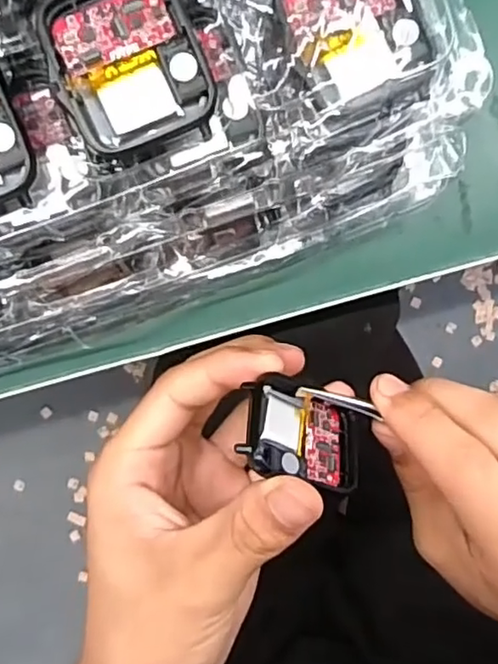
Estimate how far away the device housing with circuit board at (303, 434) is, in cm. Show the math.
Opposite edges: (234, 445), (355, 445)
Actual span ≈ 4.2 cm
Span in the image = 355 − 234 = 121 px
Focal length ≈ 600 px
Depth = focal length × actual span ÷ span in the image = 600 × 4.2 ÷ 121 = 20.8 cm
